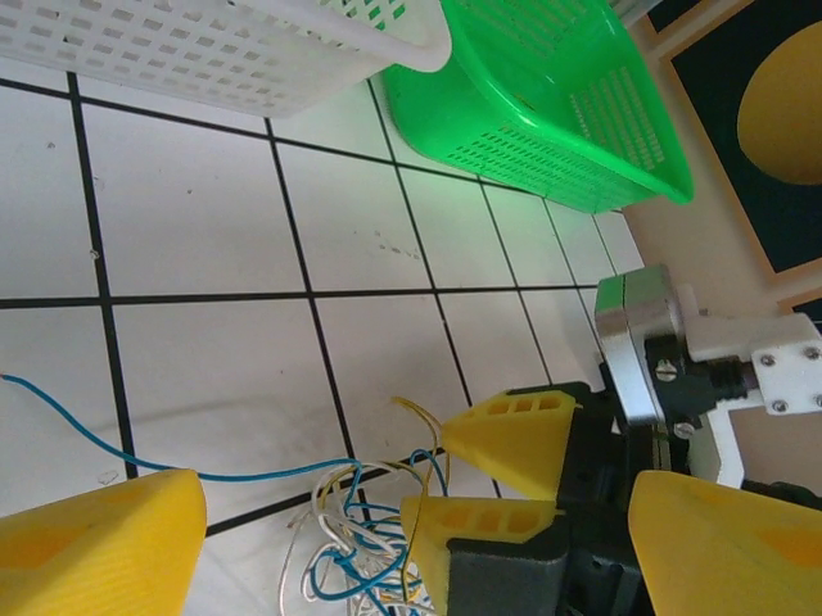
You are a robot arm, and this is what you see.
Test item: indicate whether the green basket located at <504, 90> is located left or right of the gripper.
Right
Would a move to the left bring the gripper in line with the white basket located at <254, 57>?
Yes
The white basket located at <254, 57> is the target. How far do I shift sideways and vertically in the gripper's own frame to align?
Left: 72 millimetres, up: 74 millimetres
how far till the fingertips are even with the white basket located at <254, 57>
186 millimetres
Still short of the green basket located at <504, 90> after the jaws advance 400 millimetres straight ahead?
No
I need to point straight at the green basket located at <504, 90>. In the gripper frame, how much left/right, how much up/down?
Right: 54 millimetres, up: 56 millimetres
